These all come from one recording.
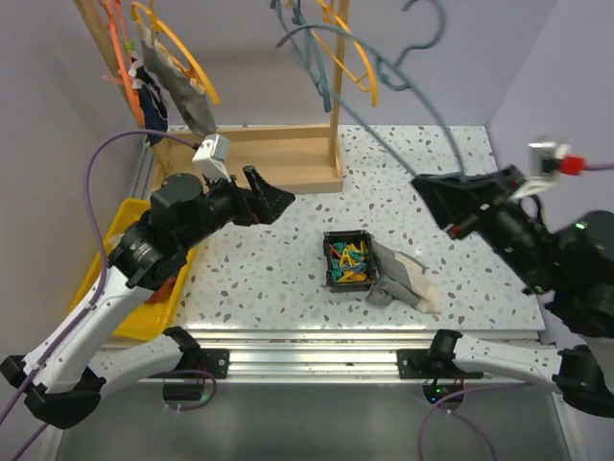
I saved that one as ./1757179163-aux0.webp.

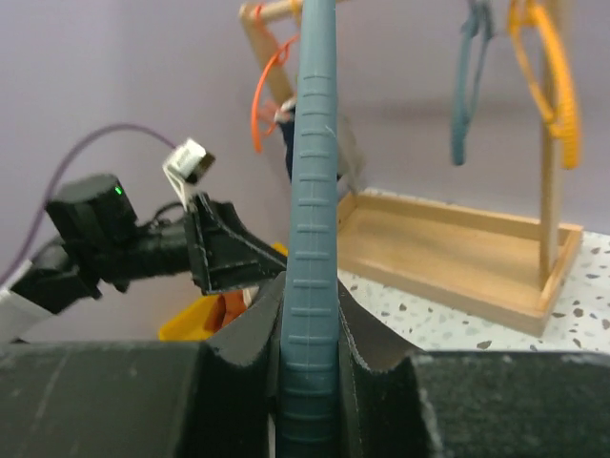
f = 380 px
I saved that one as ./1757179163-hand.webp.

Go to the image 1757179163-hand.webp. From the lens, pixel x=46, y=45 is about 25 inches away.
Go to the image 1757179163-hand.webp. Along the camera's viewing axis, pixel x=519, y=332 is 26 inches out.
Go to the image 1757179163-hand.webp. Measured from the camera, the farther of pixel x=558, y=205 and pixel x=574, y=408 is pixel x=558, y=205.
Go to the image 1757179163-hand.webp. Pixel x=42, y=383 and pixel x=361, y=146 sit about 43 inches from each other.
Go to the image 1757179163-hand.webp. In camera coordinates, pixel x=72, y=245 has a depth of 15 inches.
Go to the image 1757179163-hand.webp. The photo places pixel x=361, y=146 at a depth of 42 inches.
